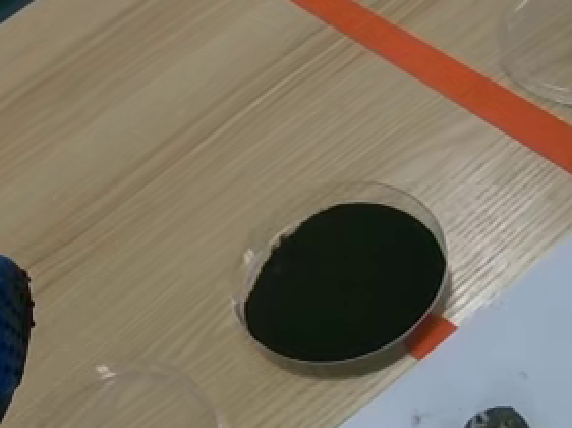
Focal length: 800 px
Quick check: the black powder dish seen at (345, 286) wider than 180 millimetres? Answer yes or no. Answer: No
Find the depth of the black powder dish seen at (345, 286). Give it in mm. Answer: It's about 323 millimetres away.
